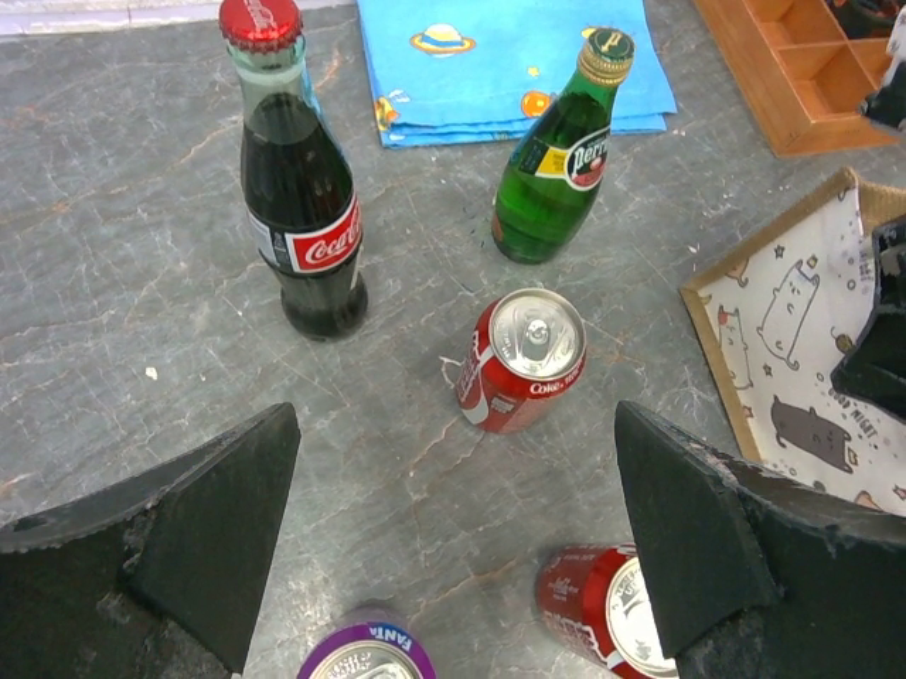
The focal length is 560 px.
What direction, left or right, puts the gripper in line with the red cola can at <524, 361>?
Answer: Right.
my fingertips and the purple can at <373, 647>, less than 13 inches apart?
Answer: Yes.
camera to the red cola can at <524, 361> distance pls
Answer: About 12 inches.
